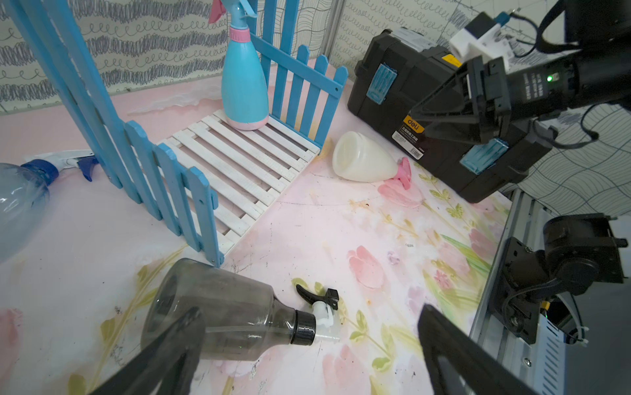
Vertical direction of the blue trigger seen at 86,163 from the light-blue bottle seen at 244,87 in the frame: down
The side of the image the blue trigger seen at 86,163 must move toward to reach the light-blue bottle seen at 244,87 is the right.
